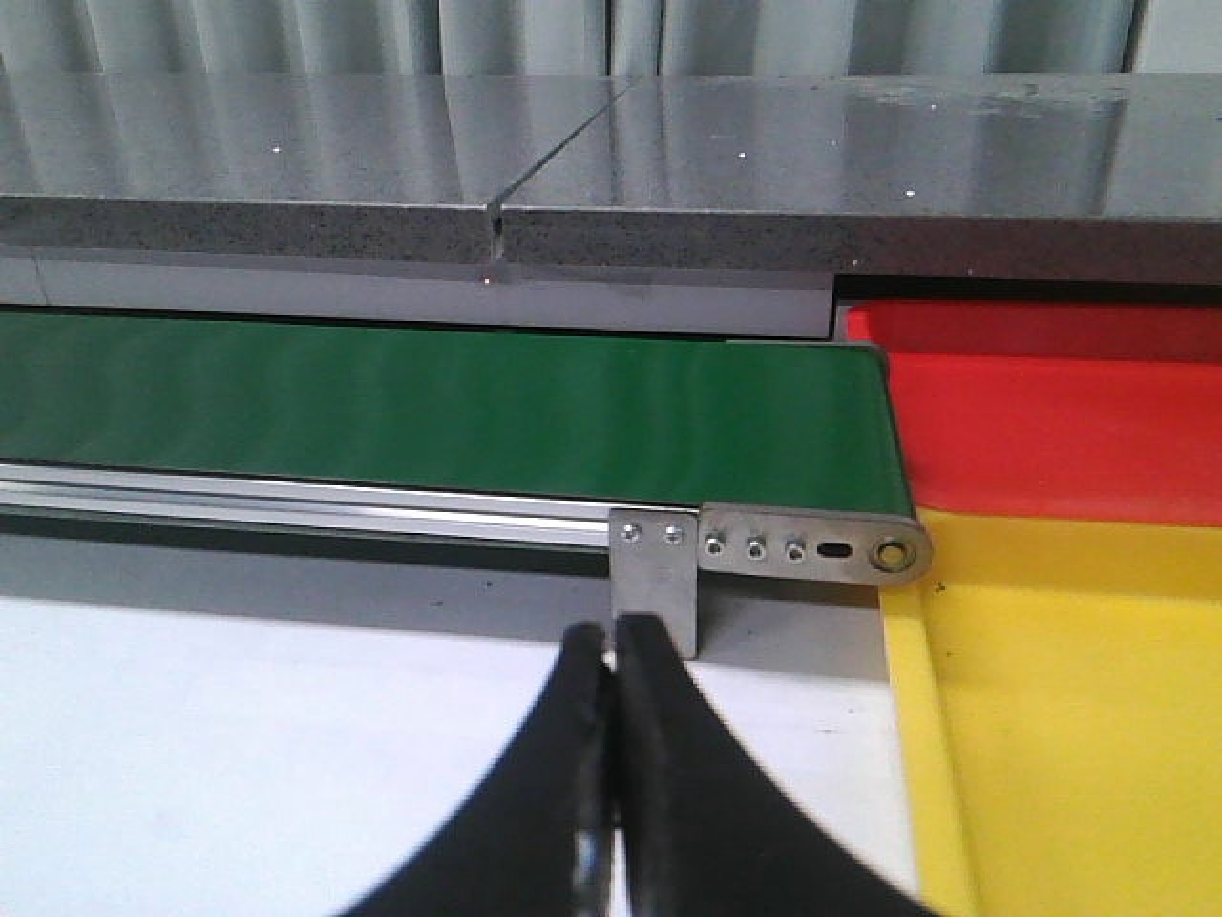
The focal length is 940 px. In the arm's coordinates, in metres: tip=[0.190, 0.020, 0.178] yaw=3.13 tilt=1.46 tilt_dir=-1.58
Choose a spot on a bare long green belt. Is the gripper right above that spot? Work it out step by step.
Bare long green belt: at (214, 421)
Spot straight below the gripper: below the picture
Offset right in the picture ≈ -0.178 m
Offset up in the picture ≈ 0.278 m
Picture right, in the arm's axes = (cos(yaw), sin(yaw)) = (cos(3.13), sin(3.13)) = (-1.000, 0.012)
Picture up, in the arm's axes = (-sin(yaw), cos(yaw)) = (-0.012, -1.000)
Move = offset right × picture right + offset up × picture up = -0.178 × (-1.000, 0.012) + 0.278 × (-0.012, -1.000) = (0.175, -0.280) m
New position = tip + move = (0.190, 0.020) + (0.175, -0.280) = (0.365, -0.260) m
Distance to move = √(0.175² + (-0.280)²) = 0.330 m
Lined up (within 0.02 m)? 0.330 ≥ 0.02, so no
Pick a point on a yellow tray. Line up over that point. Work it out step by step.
Yellow tray: at (1054, 650)
Spot straight below the gripper: below the picture
Offset right in the picture ≈ 0.159 m
Offset up in the picture ≈ 0.198 m
Picture right, in the arm's axes = (cos(yaw), sin(yaw)) = (cos(3.13), sin(3.13)) = (-1.000, 0.012)
Picture up, in the arm's axes = (-sin(yaw), cos(yaw)) = (-0.012, -1.000)
Move = offset right × picture right + offset up × picture up = 0.159 × (-1.000, 0.012) + 0.198 × (-0.012, -1.000) = (-0.161, -0.196) m
New position = tip + move = (0.190, 0.020) + (-0.161, -0.196) = (0.029, -0.176) m
Distance to move = √((-0.161)² + (-0.196)²) = 0.254 m
Lined up before moving (within 0.02 m)? 0.254 ≥ 0.02, so no
